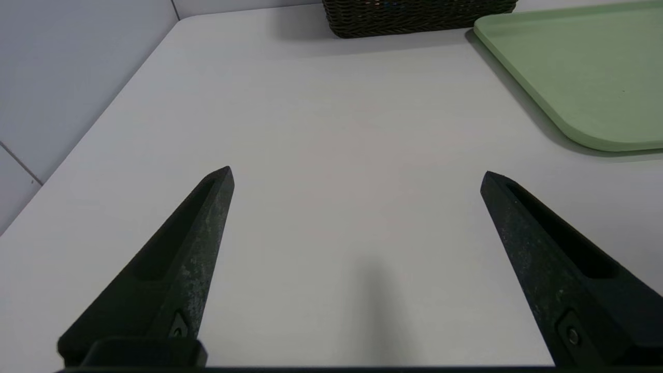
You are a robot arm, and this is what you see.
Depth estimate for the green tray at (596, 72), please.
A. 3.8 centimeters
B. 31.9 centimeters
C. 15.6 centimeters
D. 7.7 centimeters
B

